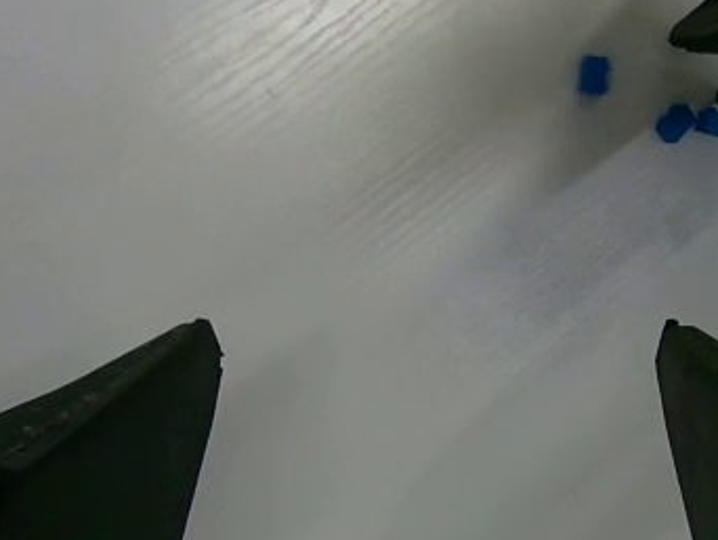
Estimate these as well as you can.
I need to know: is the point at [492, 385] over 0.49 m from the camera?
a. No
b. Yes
a. No
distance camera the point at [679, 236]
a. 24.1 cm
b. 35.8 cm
b. 35.8 cm
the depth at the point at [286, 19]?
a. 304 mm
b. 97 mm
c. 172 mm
a. 304 mm
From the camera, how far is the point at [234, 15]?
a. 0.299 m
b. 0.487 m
a. 0.299 m
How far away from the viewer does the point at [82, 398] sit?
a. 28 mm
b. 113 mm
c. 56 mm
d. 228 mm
b. 113 mm
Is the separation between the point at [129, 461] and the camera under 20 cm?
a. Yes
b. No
a. Yes
